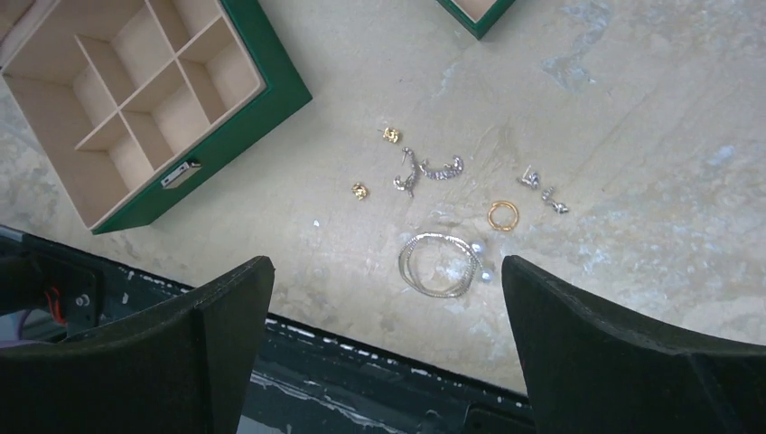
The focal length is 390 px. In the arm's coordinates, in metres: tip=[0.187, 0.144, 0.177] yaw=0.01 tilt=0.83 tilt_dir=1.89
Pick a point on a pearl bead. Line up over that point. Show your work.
Pearl bead: pixel (477, 244)
Spot straight below the gripper: (455, 218)
Offset right in the image ≈ 0.019 m
Offset up in the image ≈ -0.018 m
Image right, in the arm's axes = (cos(yaw), sin(yaw)) = (cos(0.01), sin(0.01)) = (1.000, 0.010)
Image up, in the arm's axes = (-sin(yaw), cos(yaw)) = (-0.010, 1.000)
Move = offset right * image right + offset up * image up = 0.019 * (1.000, 0.010) + (-0.018) * (-0.010, 1.000) = (0.019, -0.018) m
New position = tip + move = (0.187, 0.144) + (0.019, -0.018) = (0.206, 0.126) m
Distance to move = sqrt(0.019^2 + (-0.018)^2) = 0.026 m
Lined up before the move (within 0.02 m)? 0.026 >= 0.02, so no
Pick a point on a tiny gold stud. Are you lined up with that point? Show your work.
Tiny gold stud: pixel (359, 190)
Spot straight below the gripper: (455, 218)
Offset right in the image ≈ -0.078 m
Offset up in the image ≈ 0.022 m
Image right, in the arm's axes = (cos(yaw), sin(yaw)) = (cos(0.01), sin(0.01)) = (1.000, 0.010)
Image up, in the arm's axes = (-sin(yaw), cos(yaw)) = (-0.010, 1.000)
Move = offset right * image right + offset up * image up = -0.078 * (1.000, 0.010) + 0.022 * (-0.010, 1.000) = (-0.078, 0.021) m
New position = tip + move = (0.187, 0.144) + (-0.078, 0.021) = (0.109, 0.165) m
Distance to move = sqrt((-0.078)^2 + 0.021^2) = 0.081 m
Lined up (within 0.02 m)? 0.081 >= 0.02, so no
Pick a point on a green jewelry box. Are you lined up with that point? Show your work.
Green jewelry box: pixel (155, 83)
Spot straight below the gripper: (455, 218)
Offset right in the image ≈ -0.255 m
Offset up in the image ≈ 0.114 m
Image right, in the arm's axes = (cos(yaw), sin(yaw)) = (cos(0.01), sin(0.01)) = (1.000, 0.010)
Image up, in the arm's axes = (-sin(yaw), cos(yaw)) = (-0.010, 1.000)
Move = offset right * image right + offset up * image up = -0.255 * (1.000, 0.010) + 0.114 * (-0.010, 1.000) = (-0.256, 0.111) m
New position = tip + move = (0.187, 0.144) + (-0.256, 0.111) = (-0.069, 0.255) m
Distance to move = sqrt((-0.256)^2 + 0.111^2) = 0.279 m
Lined up (within 0.02 m)? 0.279 >= 0.02, so no
